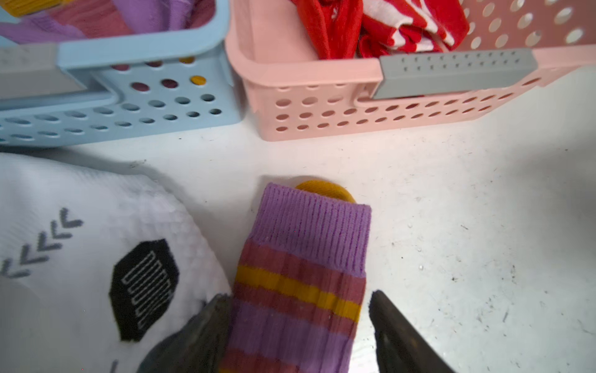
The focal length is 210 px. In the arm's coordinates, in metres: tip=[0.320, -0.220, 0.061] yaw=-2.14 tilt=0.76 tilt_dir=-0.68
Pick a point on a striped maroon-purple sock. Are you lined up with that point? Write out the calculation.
Striped maroon-purple sock: pixel (300, 258)
Where the gripper would land, going straight down: (290, 286)
Offset right in the picture ≈ 0.006 m
Offset up in the picture ≈ 0.015 m
Picture right, in the arm's axes = (cos(yaw), sin(yaw)) = (cos(-2.14), sin(-2.14)) = (-0.539, -0.842)
Picture up, in the arm's axes = (-sin(yaw), cos(yaw)) = (0.842, -0.539)
Move = offset right × picture right + offset up × picture up = 0.006 × (-0.539, -0.842) + 0.015 × (0.842, -0.539) = (0.009, -0.013) m
Target = tip + move = (0.320, -0.220) + (0.009, -0.013) = (0.329, -0.233) m
Length of the move = √(0.009² + (-0.013)²) = 0.016 m
Lined up (within 0.02 m)? 0.016 < 0.02, so yes
